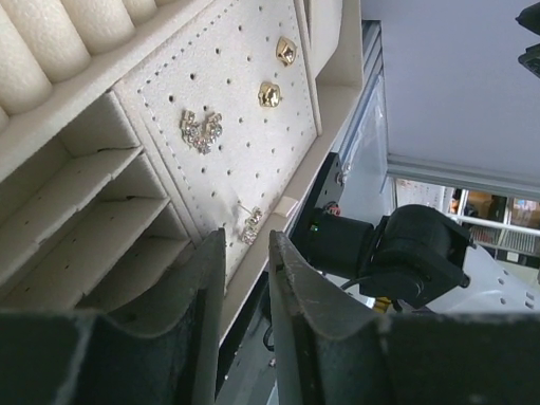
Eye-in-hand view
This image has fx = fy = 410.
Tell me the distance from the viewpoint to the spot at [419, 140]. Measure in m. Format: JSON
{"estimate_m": 0.731}

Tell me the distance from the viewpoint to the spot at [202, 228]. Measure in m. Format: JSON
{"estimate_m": 0.143}

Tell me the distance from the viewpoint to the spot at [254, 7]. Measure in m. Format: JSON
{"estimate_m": 0.151}

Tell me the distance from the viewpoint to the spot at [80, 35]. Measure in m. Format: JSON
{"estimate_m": 0.099}

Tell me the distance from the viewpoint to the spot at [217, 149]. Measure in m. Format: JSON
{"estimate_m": 0.144}

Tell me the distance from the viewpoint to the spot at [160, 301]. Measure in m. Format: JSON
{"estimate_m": 0.083}

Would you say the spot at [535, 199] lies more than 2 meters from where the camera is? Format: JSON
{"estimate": false}

